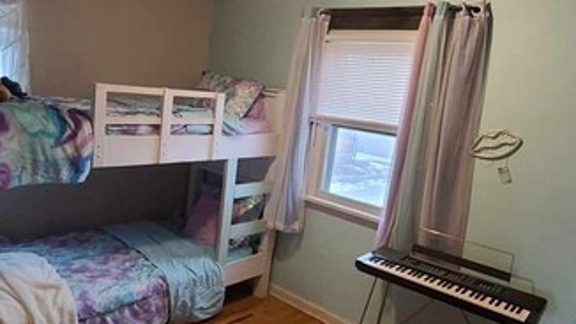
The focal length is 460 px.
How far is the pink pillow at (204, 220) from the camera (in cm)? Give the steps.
Edges: (212, 194), (203, 245)
True span: about 35.5 cm
Span in pixels = sqrt((212 - 203)^2 + (245 - 194)^2) = 52 px
Depth = focal length * true span / span in pixels = 460 * 35.5 / 52 = 314.0 cm
